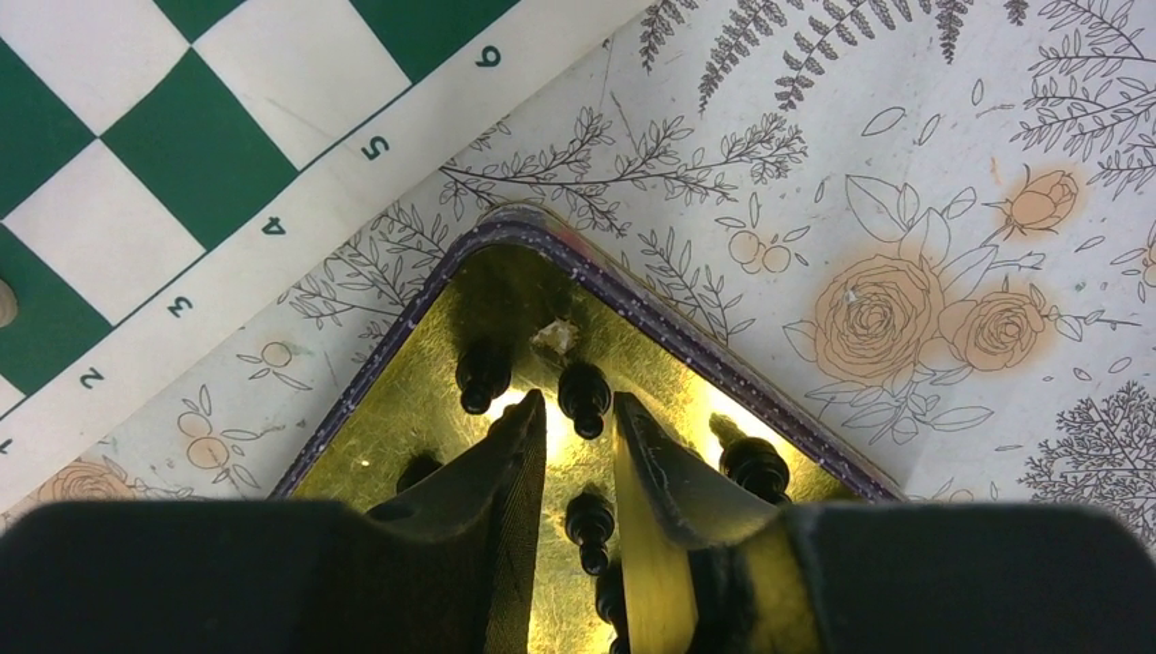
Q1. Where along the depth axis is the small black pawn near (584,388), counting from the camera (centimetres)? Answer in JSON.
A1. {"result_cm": 16.8}

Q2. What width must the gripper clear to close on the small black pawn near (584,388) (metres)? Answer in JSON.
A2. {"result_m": 0.015}

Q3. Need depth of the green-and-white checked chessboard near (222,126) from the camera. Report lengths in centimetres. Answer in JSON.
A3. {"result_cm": 15.0}

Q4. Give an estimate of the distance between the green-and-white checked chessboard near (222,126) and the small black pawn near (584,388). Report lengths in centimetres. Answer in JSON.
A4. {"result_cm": 11.7}

